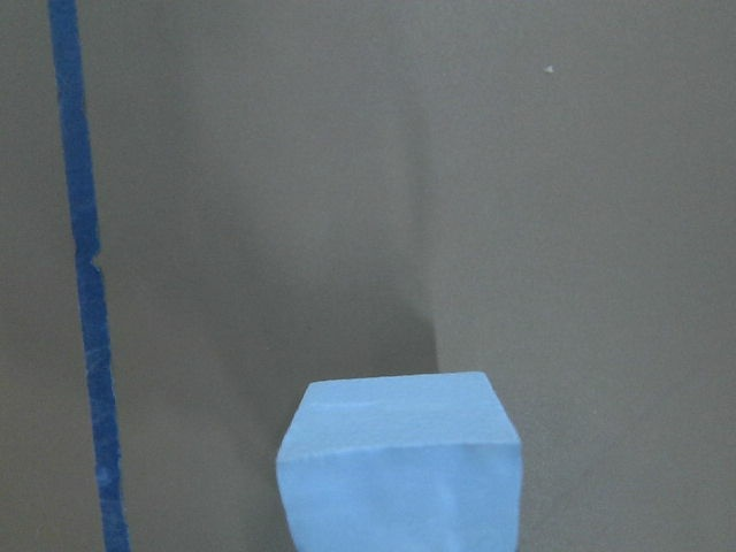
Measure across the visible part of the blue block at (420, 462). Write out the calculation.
Physical size ≈ 5.9 cm
Edges: (277, 462), (521, 462)
Size in the image = 521 - 277 = 244 px
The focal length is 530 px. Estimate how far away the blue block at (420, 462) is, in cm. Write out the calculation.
Distance from the camera = focal length × physical size / size in the image = 530 × 5.9 / 244 = 12.8 cm
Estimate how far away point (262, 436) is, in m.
0.209
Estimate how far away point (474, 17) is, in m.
0.202
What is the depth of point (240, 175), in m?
0.201
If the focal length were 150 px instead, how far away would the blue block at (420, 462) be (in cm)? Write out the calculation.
Distance from the camera = focal length × physical size / size in the image = 150 × 5.9 / 244 = 3.6 cm
